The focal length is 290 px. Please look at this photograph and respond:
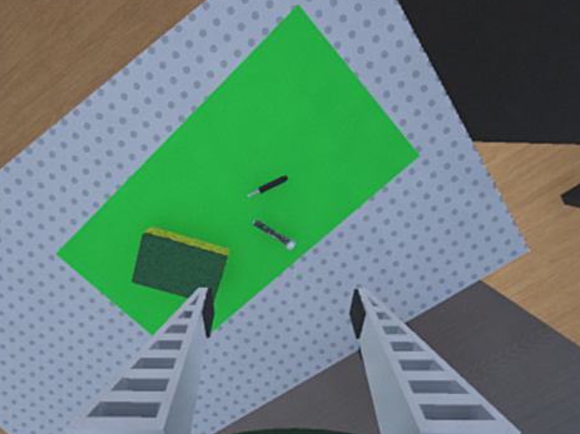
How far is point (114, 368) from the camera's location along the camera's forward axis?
1.425ft

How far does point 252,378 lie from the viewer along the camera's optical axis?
0.459 meters

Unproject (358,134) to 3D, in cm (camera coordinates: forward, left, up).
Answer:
(36.9, -8.4, 10.7)

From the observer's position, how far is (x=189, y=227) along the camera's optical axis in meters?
0.382

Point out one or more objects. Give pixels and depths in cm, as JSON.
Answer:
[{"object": "plug", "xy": [269, 185], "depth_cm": 36.7}, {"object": "bolt", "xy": [274, 234], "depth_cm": 38.4}, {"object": "sponge", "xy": [178, 263], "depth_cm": 36.5}]

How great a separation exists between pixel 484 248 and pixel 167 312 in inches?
18.18

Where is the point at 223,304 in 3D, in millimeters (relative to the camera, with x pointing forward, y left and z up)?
(419, 101, -127)

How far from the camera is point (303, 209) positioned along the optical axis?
390 mm

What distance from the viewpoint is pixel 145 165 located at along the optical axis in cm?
35.5

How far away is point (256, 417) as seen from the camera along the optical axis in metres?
0.764

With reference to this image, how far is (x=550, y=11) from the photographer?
0.469 metres

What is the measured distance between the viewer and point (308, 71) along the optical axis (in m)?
0.342

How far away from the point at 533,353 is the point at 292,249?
1.560ft
